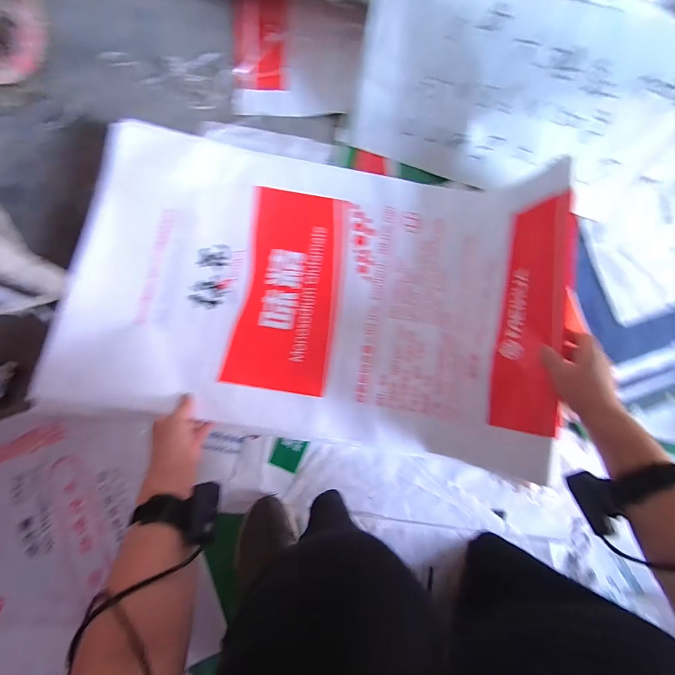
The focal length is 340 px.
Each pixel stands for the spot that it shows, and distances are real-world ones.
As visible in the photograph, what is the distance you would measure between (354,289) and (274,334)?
172 mm

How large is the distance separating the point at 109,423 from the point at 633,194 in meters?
1.084

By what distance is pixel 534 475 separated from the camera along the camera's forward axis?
46.2 centimetres

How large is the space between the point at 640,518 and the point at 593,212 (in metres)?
0.592

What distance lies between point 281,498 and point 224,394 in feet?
0.737

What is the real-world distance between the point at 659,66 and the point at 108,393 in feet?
3.368

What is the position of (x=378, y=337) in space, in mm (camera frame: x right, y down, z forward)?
(79, 1, 639)

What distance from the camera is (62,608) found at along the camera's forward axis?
56.6 centimetres

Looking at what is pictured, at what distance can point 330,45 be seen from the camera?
76.2 cm

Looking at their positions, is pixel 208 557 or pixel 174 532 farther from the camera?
pixel 208 557

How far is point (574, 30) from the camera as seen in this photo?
53.2 centimetres

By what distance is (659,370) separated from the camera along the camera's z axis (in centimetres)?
65.5

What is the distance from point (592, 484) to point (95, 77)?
1.142 metres

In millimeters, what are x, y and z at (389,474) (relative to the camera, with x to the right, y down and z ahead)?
(101, 262, 635)

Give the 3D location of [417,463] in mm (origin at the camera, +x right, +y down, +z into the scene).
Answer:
(155, 245, 642)

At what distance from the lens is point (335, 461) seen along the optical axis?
64.1 cm

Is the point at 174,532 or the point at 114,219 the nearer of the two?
the point at 174,532

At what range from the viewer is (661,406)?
0.667m

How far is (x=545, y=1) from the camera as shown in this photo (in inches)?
21.06

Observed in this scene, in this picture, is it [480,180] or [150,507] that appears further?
[480,180]

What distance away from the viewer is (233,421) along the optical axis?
0.619 meters
